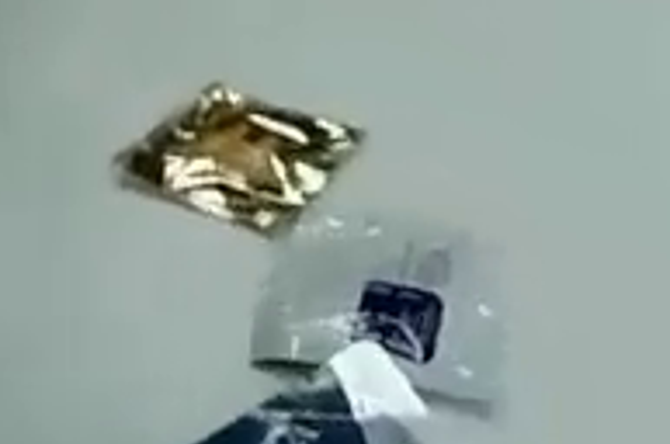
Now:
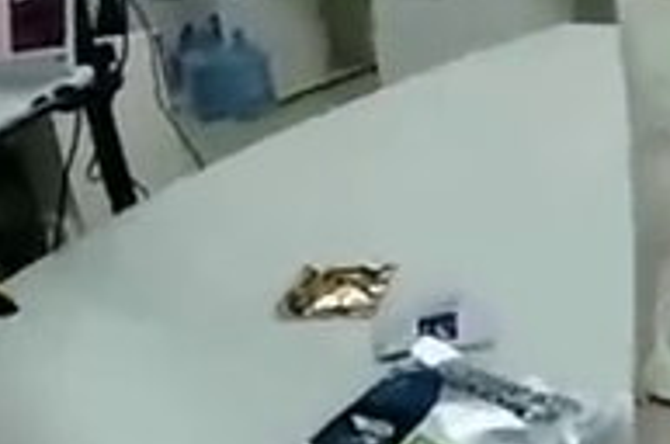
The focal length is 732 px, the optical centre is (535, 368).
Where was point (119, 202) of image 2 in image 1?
out of view
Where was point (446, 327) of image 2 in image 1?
[416, 328]
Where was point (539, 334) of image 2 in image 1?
[592, 410]
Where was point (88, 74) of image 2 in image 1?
out of view
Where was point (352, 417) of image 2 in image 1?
out of view
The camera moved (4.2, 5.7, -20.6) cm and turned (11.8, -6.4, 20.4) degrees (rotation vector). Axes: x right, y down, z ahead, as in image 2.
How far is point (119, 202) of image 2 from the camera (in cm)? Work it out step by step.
Match in image 1: out of view, so can't triangulate
Depth ≈ 76.9 cm
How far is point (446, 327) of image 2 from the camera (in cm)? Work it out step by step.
Match in image 1: (416, 328)
Lens distortion: small
With the camera's turn undone = (416, 328) rotated by (-11.8, 6.4, -20.4) degrees = (516, 506)
Disparity in y = 506 − 327 = 179 px
Pixels from centre = 506 − 368 = 138 px
Depth = (focal length × move down − pixels from centre × move ahead) ÷ disparity = (732 × 5.7 − 138 × (-20.6)) ÷ 179 = (4172.4 − (-2842.8)) ÷ 179 = 7015.2 ÷ 179 = 39.2 cm
